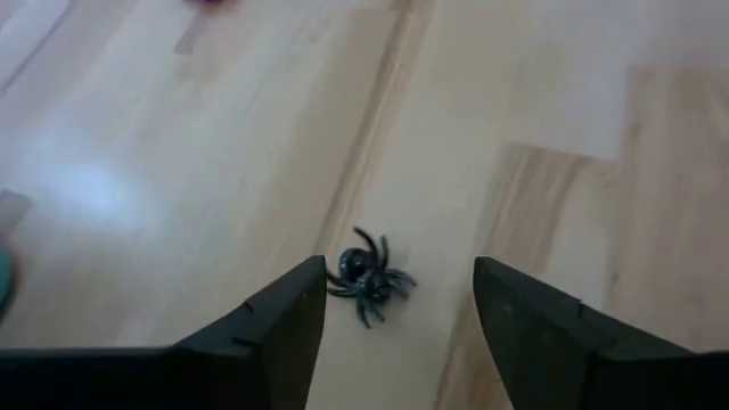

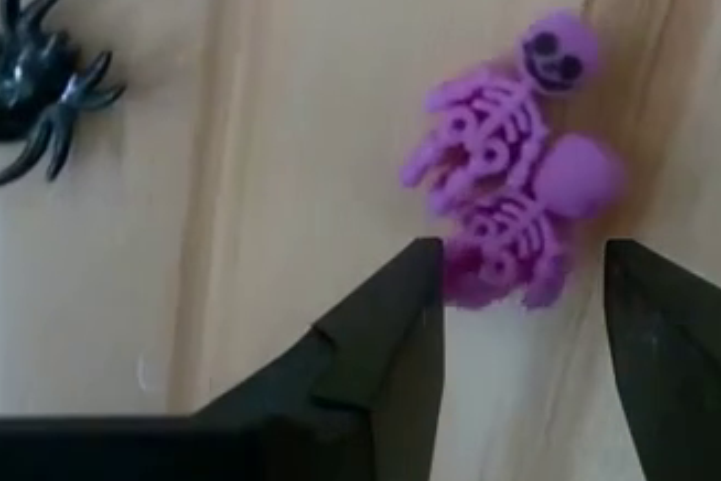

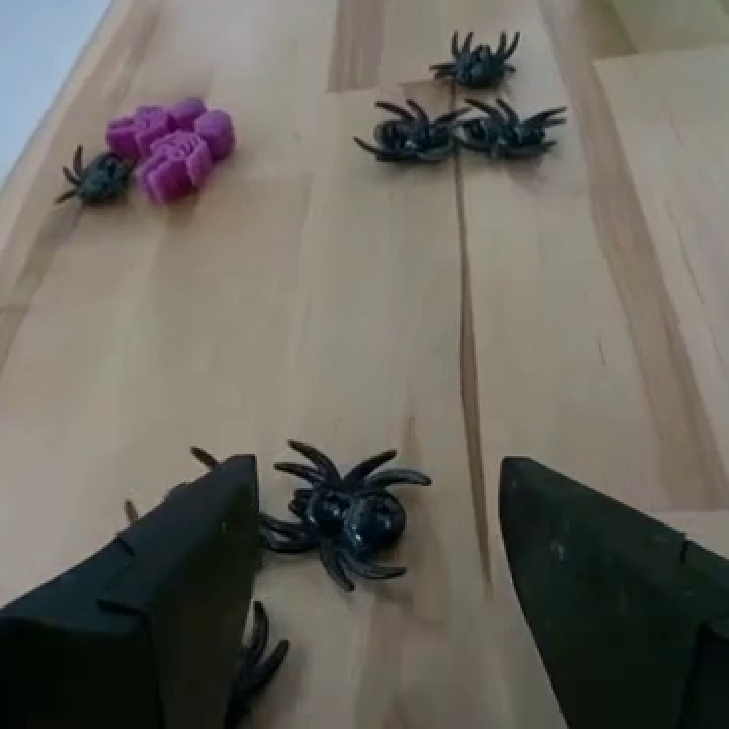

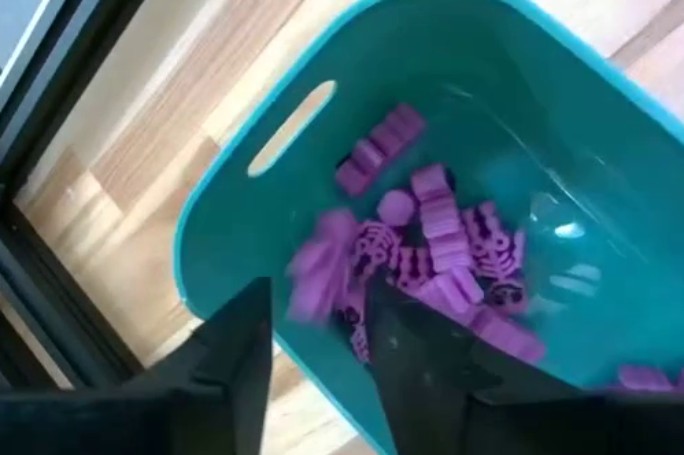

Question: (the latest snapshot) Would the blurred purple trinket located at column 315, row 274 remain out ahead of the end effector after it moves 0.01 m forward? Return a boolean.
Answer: True

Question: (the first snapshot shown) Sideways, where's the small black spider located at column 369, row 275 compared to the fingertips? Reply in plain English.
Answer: That's 0.01 m left.

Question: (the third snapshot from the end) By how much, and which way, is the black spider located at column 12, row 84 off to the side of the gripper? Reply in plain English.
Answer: My estimate is 0.08 m left.

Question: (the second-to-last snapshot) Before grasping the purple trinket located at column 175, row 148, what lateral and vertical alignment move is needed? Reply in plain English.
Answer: The offset is 0.06 m left and 0.05 m up.

